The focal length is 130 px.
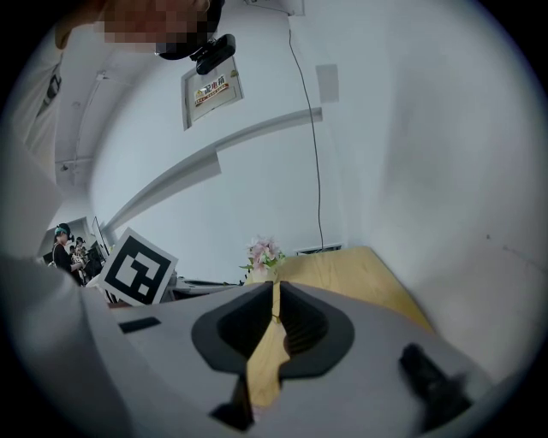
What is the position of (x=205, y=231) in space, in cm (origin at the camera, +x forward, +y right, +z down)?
(102.7, -59.6, 10.8)

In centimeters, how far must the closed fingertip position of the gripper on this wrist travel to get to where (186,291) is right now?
10.6

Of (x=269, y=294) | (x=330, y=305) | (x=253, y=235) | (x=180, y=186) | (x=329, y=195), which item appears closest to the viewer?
(x=330, y=305)

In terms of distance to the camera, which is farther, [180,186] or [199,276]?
[199,276]

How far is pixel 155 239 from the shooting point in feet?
4.088

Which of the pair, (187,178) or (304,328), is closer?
(304,328)

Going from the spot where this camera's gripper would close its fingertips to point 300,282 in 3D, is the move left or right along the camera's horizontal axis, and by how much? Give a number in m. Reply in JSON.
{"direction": "right", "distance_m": 0.106}

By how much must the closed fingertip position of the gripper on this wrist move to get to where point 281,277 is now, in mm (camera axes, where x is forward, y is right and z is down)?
(431, 33, 206)

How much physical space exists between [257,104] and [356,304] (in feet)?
2.837

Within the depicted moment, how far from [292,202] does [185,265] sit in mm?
1361

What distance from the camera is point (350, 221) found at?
0.670 meters

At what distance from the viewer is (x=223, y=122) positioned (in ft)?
2.068

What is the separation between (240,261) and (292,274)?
63.1cm

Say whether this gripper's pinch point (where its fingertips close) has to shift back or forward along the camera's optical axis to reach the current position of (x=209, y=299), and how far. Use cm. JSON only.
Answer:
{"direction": "back", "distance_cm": 3.9}

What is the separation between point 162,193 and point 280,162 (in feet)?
3.945

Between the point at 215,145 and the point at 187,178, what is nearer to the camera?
the point at 215,145

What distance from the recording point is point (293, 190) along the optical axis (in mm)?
725

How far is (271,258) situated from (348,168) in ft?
1.917

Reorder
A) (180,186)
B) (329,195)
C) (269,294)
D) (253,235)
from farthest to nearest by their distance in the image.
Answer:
(180,186), (253,235), (329,195), (269,294)

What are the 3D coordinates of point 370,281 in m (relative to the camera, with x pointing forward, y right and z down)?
(0.380, 0.345, 0.230)

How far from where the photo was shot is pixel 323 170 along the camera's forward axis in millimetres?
662

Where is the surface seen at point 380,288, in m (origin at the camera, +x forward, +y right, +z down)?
(0.336, 0.359, 0.239)

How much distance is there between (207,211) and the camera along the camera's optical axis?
3.186ft

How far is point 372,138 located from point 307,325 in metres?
0.585

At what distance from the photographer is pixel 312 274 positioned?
0.512 metres

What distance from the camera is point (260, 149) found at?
69.2 centimetres

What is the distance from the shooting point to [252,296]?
79 mm
